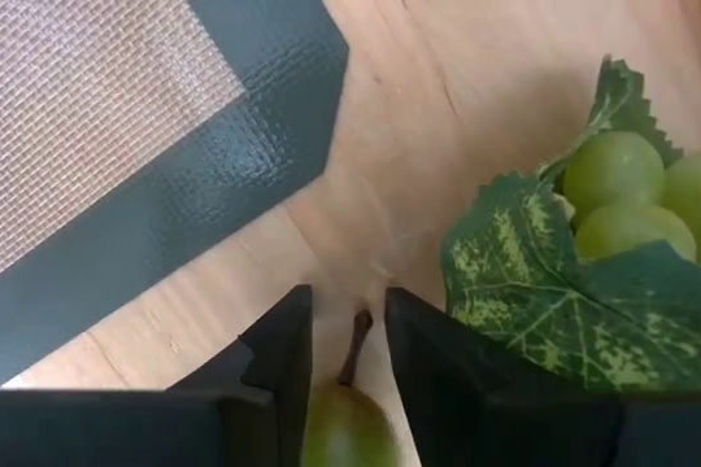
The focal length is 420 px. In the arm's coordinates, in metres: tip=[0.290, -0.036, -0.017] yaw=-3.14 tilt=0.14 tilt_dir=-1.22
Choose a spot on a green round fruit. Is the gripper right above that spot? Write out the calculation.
Green round fruit: pixel (626, 225)
Where the gripper would land: (349, 310)
Error right in the picture ≈ 0.037 m
Error up in the picture ≈ 0.031 m
Picture right, in the arm's axes = (cos(yaw), sin(yaw)) = (cos(-3.14), sin(-3.14)) = (-1.000, -0.002)
Picture up, in the arm's axes = (-sin(yaw), cos(yaw)) = (0.002, -1.000)
Move = error right · picture right + error up · picture up = 0.037 · (-1.000, -0.002) + 0.031 · (0.002, -1.000) = (-0.037, -0.031) m
Goal = tip + move = (0.290, -0.036) + (-0.037, -0.031) = (0.253, -0.067) m
Length of the move = √((-0.037)² + (-0.031)²) = 0.048 m
Lined up (within 0.02 m)? 0.048 ≥ 0.02, so no
